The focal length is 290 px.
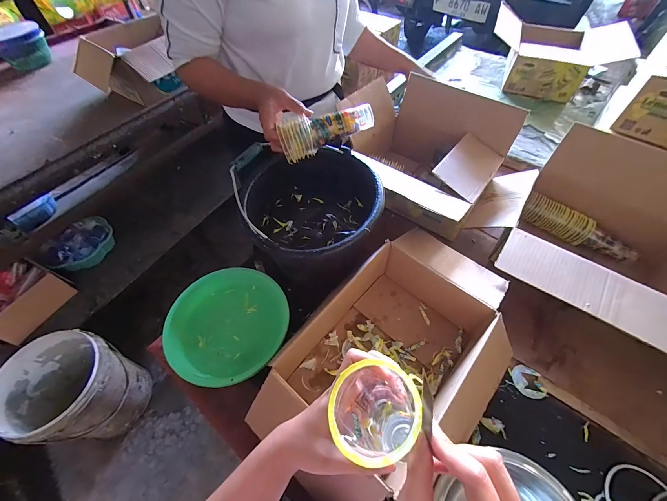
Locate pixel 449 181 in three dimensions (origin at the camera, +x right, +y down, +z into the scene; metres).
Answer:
(0.269, -0.159, 0.675)

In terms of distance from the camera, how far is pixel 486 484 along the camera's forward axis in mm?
167

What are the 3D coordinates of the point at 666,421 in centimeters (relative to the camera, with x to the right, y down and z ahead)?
(61.1, 31.3, 53.3)

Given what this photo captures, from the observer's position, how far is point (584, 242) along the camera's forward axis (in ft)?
2.349

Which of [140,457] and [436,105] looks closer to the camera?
[436,105]

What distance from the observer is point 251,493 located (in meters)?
0.261

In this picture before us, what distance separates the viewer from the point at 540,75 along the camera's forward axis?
1064 millimetres

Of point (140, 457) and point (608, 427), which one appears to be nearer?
point (608, 427)

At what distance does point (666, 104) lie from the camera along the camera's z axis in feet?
2.170

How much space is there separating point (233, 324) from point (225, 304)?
0.047 m

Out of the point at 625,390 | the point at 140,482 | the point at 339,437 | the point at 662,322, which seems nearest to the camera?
the point at 339,437

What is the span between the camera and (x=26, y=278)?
1056 mm

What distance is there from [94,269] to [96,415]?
1.783 feet

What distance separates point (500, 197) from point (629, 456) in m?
0.558

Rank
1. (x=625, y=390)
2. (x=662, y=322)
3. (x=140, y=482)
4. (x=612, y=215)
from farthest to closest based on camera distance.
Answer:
(x=140, y=482), (x=612, y=215), (x=625, y=390), (x=662, y=322)

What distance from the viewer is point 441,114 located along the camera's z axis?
83.6 cm

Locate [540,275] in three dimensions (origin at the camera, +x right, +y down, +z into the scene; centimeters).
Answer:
(40.1, 4.8, 56.5)

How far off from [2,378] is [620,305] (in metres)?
1.621

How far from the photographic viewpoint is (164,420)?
3.715 feet

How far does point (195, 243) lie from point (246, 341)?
0.992m

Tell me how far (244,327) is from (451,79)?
48.88 inches

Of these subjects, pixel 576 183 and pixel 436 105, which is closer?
pixel 576 183

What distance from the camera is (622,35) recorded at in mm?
1079
